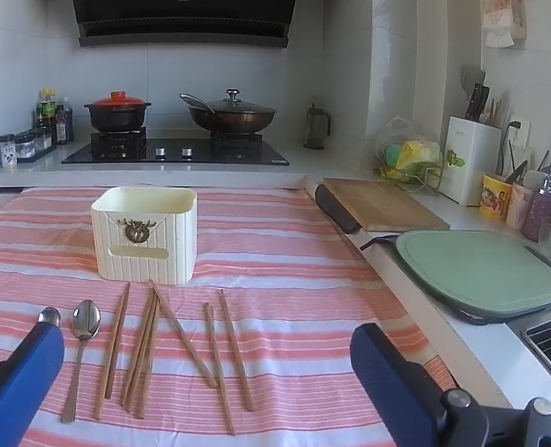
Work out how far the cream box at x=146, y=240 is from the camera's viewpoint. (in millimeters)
495 mm
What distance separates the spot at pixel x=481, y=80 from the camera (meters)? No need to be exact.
0.94 m
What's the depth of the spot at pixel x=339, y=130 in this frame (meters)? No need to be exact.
1.33 m
